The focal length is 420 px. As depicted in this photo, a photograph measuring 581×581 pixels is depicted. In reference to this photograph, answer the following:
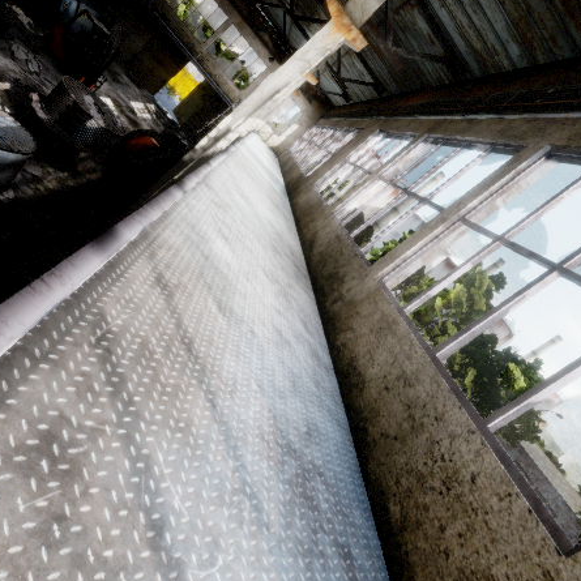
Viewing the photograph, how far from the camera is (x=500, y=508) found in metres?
2.53

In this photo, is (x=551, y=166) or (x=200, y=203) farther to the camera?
(x=551, y=166)

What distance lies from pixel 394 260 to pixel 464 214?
1030 millimetres

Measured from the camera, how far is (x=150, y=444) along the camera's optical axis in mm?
1692

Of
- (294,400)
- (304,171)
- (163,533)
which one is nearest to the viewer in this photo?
(163,533)

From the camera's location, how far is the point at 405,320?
15.0 ft

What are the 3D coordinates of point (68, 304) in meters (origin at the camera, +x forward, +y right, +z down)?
(1.78, -0.96, 0.06)

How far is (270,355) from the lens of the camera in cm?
338

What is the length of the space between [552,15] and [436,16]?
11.4 feet

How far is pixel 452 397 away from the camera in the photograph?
10.9ft

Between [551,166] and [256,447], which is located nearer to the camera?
[256,447]

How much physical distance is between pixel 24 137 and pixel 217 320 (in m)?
7.97

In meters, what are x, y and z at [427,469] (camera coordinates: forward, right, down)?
(3.02, 0.93, 1.20)

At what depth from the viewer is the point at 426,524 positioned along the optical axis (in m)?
2.76

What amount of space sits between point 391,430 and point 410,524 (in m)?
0.76

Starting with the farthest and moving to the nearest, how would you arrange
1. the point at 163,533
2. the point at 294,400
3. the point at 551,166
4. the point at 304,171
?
the point at 304,171
the point at 551,166
the point at 294,400
the point at 163,533

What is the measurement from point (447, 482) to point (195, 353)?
1827 millimetres

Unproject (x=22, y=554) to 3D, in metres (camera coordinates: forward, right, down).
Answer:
(1.09, -0.68, 0.66)

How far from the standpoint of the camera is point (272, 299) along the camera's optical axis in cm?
445

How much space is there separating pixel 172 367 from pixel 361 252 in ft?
16.3

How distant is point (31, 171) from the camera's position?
32.2 ft

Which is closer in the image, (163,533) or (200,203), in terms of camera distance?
(163,533)

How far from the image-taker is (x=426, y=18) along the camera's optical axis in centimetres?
909
